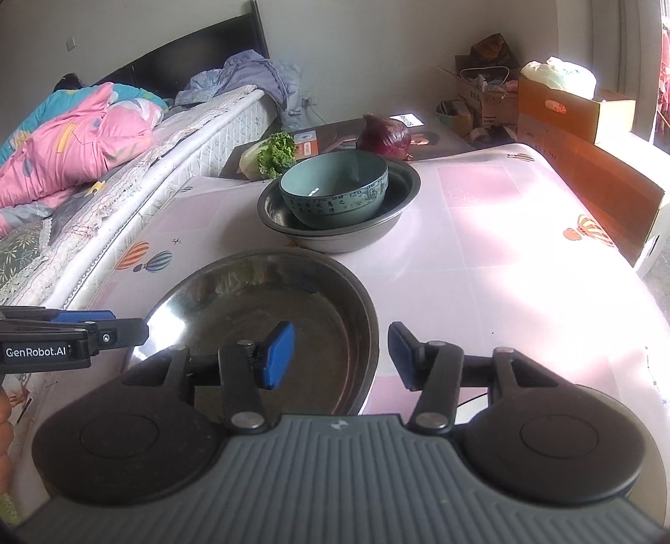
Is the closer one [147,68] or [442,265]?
[442,265]

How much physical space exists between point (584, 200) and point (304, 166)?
2.776 ft

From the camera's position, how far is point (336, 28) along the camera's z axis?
1483mm

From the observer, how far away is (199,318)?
0.847 feet

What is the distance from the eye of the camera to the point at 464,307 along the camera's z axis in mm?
245

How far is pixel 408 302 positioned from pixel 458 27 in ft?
6.297

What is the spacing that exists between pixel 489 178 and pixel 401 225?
16.6 cm

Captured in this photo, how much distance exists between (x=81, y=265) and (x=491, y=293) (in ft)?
1.924

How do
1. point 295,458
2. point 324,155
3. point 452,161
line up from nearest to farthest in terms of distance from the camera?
point 295,458, point 324,155, point 452,161

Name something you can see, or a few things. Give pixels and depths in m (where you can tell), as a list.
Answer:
- grey metal dish [390,217]: 0.278 m
- teal ceramic bowl [336,188]

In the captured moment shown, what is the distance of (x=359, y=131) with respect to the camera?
0.724 meters

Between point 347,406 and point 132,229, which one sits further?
point 132,229

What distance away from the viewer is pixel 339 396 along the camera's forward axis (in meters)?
0.189

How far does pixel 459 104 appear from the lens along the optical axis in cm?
154.2

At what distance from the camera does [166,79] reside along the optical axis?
60.59 inches

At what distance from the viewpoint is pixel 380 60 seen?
5.246 feet

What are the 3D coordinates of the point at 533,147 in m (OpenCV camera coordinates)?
(0.641, -0.363, 0.850)

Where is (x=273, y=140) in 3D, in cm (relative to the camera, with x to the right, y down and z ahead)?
(-13.0, -23.1, 58.0)
